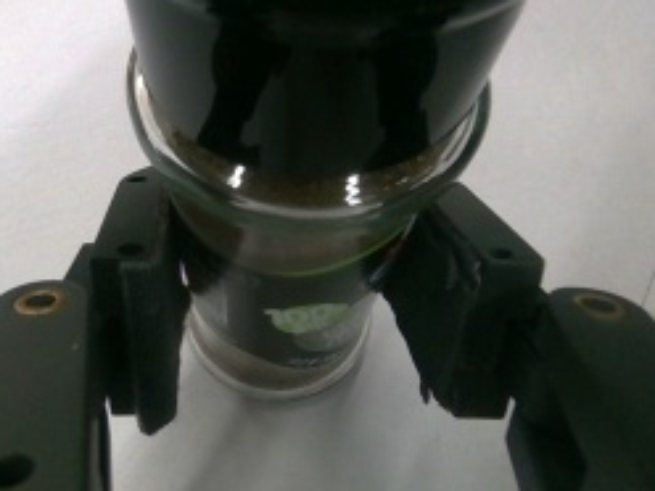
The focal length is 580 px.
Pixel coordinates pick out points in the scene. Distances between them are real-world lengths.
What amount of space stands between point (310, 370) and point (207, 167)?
5.5 cm

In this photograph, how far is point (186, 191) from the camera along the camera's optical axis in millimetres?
60

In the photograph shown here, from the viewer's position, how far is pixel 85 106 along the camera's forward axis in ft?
0.523

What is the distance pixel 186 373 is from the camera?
0.124 metres

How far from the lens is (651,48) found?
196 millimetres

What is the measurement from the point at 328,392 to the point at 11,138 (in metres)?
0.111

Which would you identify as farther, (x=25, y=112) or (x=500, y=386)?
(x=25, y=112)

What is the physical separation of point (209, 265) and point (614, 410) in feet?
0.156

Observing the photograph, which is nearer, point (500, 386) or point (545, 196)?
point (500, 386)

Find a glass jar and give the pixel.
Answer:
[286,310]

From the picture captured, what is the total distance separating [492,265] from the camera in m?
0.070

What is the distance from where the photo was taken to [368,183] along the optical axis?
2.23 inches

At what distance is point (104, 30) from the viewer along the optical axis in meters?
0.176

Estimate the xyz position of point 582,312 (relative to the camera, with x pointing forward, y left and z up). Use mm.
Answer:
(66, -27, -7)

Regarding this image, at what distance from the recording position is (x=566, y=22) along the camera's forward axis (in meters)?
0.198

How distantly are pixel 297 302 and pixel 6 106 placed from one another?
0.421 feet

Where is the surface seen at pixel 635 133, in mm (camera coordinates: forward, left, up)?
(176, -86, 32)

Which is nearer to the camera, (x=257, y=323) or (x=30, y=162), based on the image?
(x=257, y=323)
